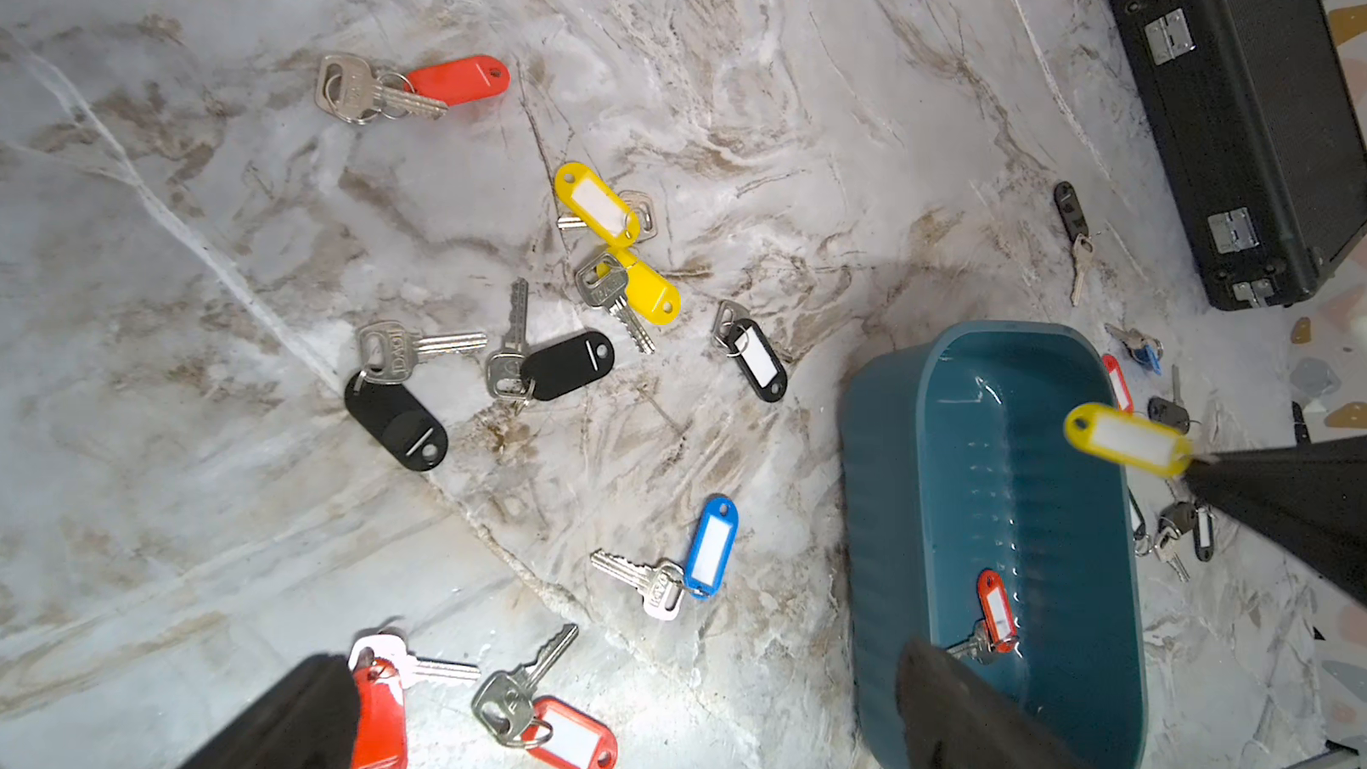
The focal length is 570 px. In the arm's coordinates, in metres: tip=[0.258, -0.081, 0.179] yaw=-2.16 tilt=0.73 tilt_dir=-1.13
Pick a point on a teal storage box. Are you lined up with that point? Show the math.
Teal storage box: at (973, 492)
Where the gripper would land if it went straight down: (466, 534)
Offset right in the picture ≈ 0.315 m
Offset up in the picture ≈ 0.006 m
Picture right, in the arm's axes = (cos(yaw), sin(yaw)) = (cos(-2.16), sin(-2.16)) = (-0.556, -0.831)
Picture up, in the arm's axes = (-sin(yaw), cos(yaw)) = (0.831, -0.556)
Move = offset right * picture right + offset up * picture up = 0.315 * (-0.556, -0.831) + 0.006 * (0.831, -0.556) = (-0.170, -0.265) m
Goal = tip + move = (0.258, -0.081) + (-0.170, -0.265) = (0.088, -0.346) m
Distance to move = sqrt((-0.170)^2 + (-0.265)^2) = 0.315 m
Lined up (within 0.02 m)? 0.315 >= 0.02, so no
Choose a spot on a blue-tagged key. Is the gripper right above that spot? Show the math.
Blue-tagged key: at (718, 524)
Where the gripper would land if it went straight down: (466, 534)
Offset right in the picture ≈ 0.124 m
Offset up in the picture ≈ -0.002 m
Picture right, in the arm's axes = (cos(yaw), sin(yaw)) = (cos(-2.16), sin(-2.16)) = (-0.556, -0.831)
Picture up, in the arm's axes = (-sin(yaw), cos(yaw)) = (0.831, -0.556)
Move = offset right * picture right + offset up * picture up = 0.124 * (-0.556, -0.831) + (-0.002) * (0.831, -0.556) = (-0.071, -0.102) m
Goal = tip + move = (0.258, -0.081) + (-0.071, -0.102) = (0.187, -0.183) m
Distance to move = sqrt((-0.071)^2 + (-0.102)^2) = 0.124 m
Lined up (within 0.02 m)? 0.124 >= 0.02, so no
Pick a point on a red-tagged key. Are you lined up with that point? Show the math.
Red-tagged key: at (475, 78)
Where the gripper would land if it went straight down: (466, 534)
Offset right in the picture ≈ -0.004 m
Offset up in the picture ≈ 0.191 m
Picture right, in the arm's axes = (cos(yaw), sin(yaw)) = (cos(-2.16), sin(-2.16)) = (-0.556, -0.831)
Picture up, in the arm's axes = (-sin(yaw), cos(yaw)) = (0.831, -0.556)
Move = offset right * picture right + offset up * picture up = -0.004 * (-0.556, -0.831) + 0.191 * (0.831, -0.556) = (0.161, -0.103) m
Goal = tip + move = (0.258, -0.081) + (0.161, -0.103) = (0.419, -0.184) m
Distance to move = sqrt(0.161^2 + (-0.103)^2) = 0.191 m
Lined up (within 0.02 m)? 0.191 >= 0.02, so no
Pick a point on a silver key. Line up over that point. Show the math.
Silver key: at (599, 280)
Where the gripper would land if it went straight down: (466, 534)
Offset right in the picture ≈ 0.059 m
Offset up in the picture ≈ 0.110 m
Picture right, in the arm's axes = (cos(yaw), sin(yaw)) = (cos(-2.16), sin(-2.16)) = (-0.556, -0.831)
Picture up, in the arm's axes = (-sin(yaw), cos(yaw)) = (0.831, -0.556)
Move = offset right * picture right + offset up * picture up = 0.059 * (-0.556, -0.831) + 0.110 * (0.831, -0.556) = (0.059, -0.110) m
Goal = tip + move = (0.258, -0.081) + (0.059, -0.110) = (0.317, -0.191) m
Distance to move = sqrt(0.059^2 + (-0.110)^2) = 0.125 m
Lined up already (within 0.02 m)? 0.125 >= 0.02, so no
